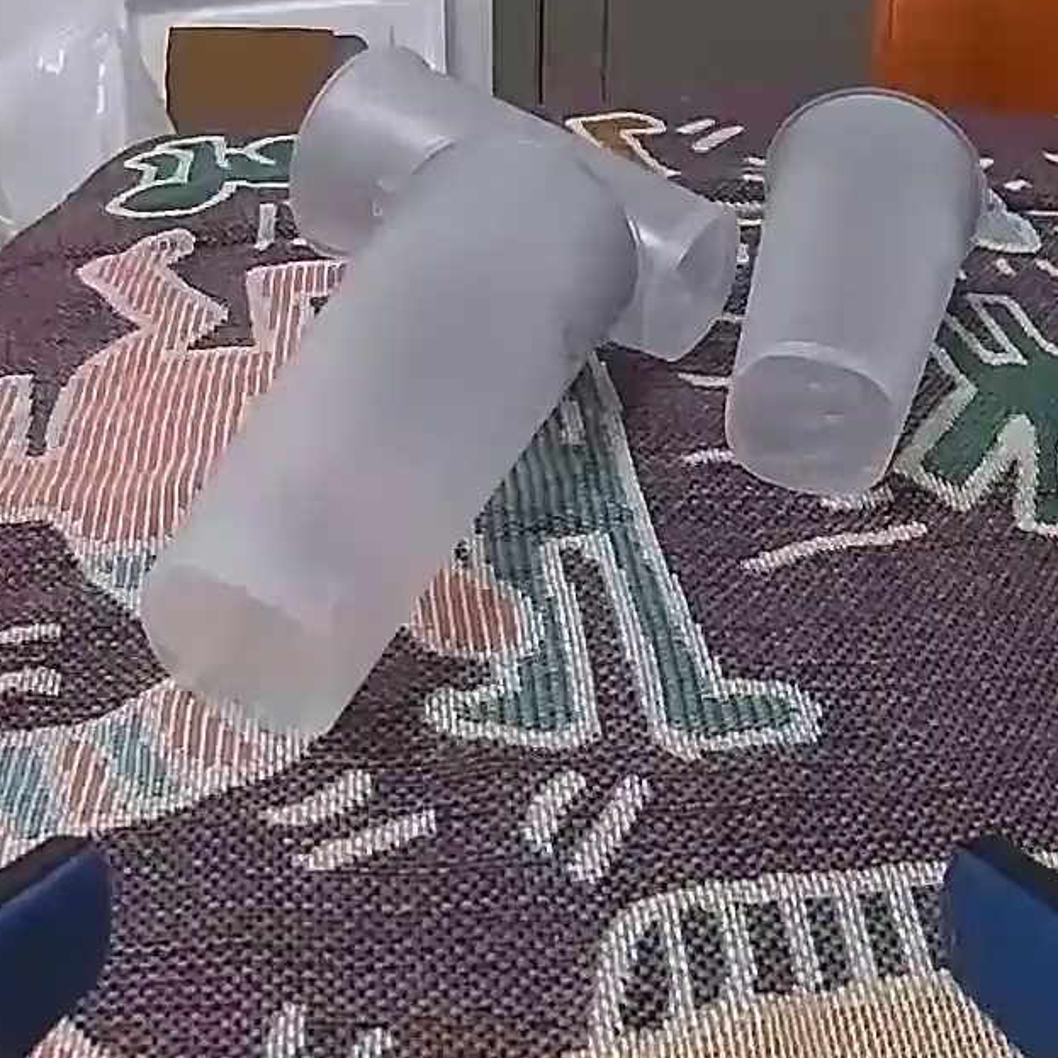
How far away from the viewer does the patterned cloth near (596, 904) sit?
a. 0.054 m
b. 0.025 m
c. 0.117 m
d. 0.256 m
d
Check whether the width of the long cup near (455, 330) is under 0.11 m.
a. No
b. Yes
b
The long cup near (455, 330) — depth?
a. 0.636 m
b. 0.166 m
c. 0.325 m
c
